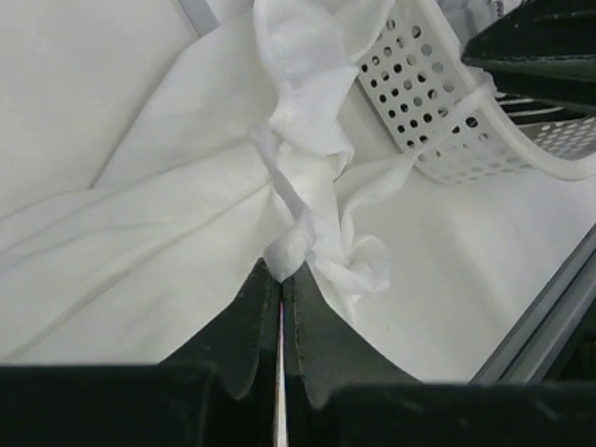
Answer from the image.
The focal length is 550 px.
From the camera, how far is point 55,44 (inches)? Leave out the unit. 9.7
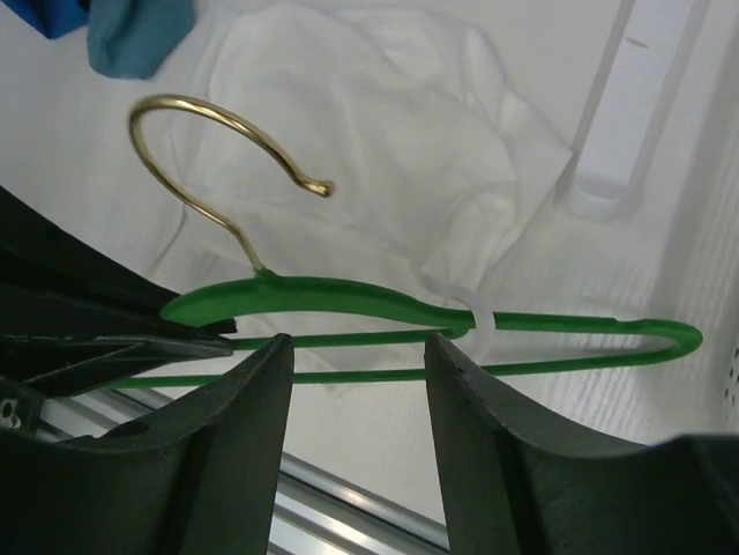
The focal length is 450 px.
From the camera, how far is point 47,327 (inches)? Leave out the unit. 6.0
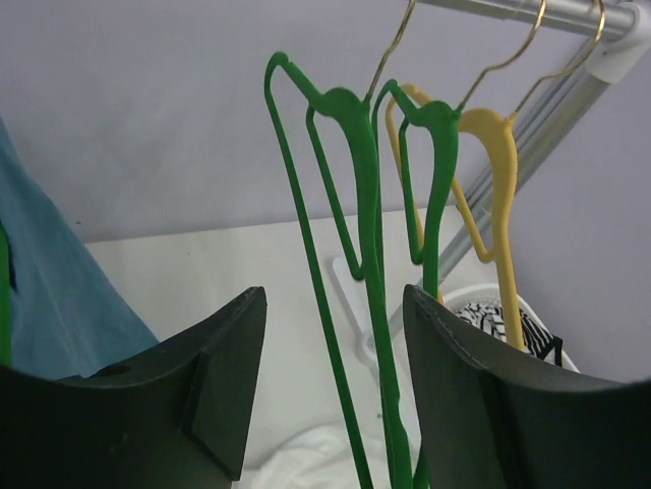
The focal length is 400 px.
From the camera, how far is point 515,154 (inches)? Leave out the unit. 10.8
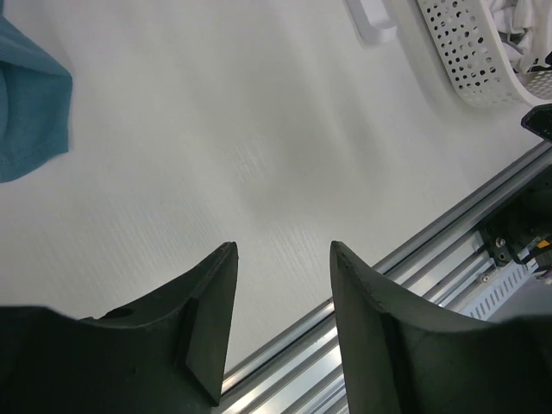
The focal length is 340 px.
From the camera, how far is point 109,243 (inches)? Leave out the unit. 10.8
